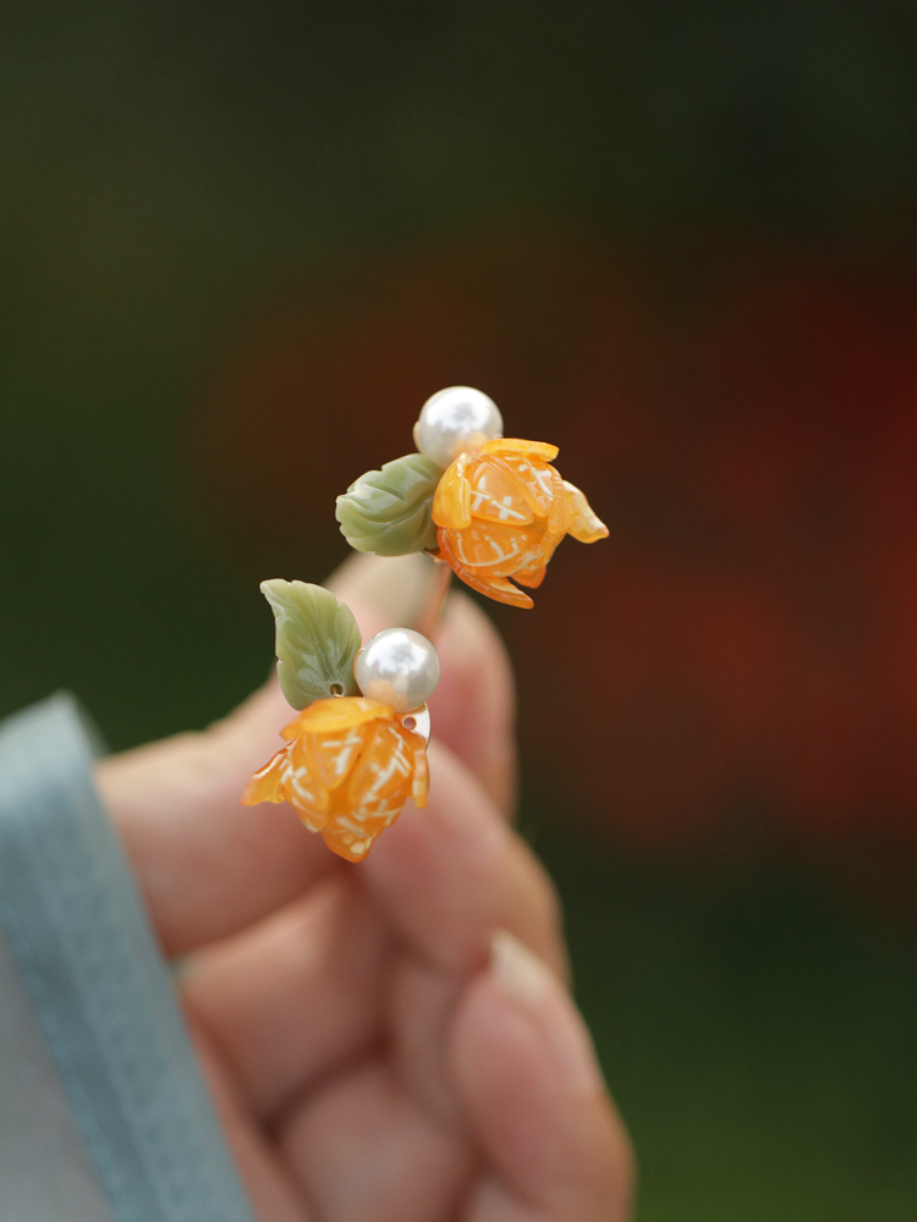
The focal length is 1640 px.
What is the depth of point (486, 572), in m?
0.142
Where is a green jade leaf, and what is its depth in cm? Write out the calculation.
Pixel: (312, 642)
Opposite edges: (295, 582), (328, 697)
Size in the image = sqrt((328 - 295)**2 + (697 - 582)**2) = 120 px
Physical size ~ 1.1 cm
Depth = focal length * physical size / size in the image = 1640 * 1.1 / 120 = 15.0 cm
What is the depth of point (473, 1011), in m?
0.199
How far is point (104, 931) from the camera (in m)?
0.181
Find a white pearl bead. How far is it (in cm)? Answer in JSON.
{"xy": [456, 424], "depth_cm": 14.9}
